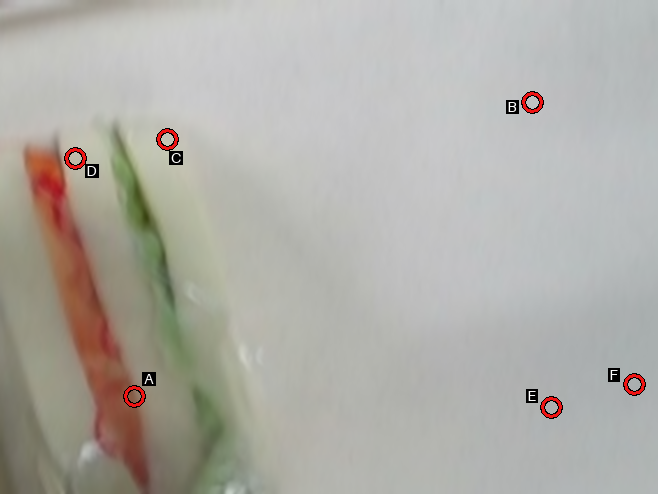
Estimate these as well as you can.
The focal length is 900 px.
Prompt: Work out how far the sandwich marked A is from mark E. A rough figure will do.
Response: 14 cm

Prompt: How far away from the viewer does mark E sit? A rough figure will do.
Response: 27 cm

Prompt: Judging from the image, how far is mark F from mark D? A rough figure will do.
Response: 18 cm

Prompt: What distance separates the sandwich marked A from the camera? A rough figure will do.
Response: 18 cm

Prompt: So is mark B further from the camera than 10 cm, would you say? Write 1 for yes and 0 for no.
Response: 1

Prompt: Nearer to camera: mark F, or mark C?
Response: mark C

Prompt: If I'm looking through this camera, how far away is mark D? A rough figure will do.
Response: 21 cm

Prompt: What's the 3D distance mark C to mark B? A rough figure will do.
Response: 10 cm

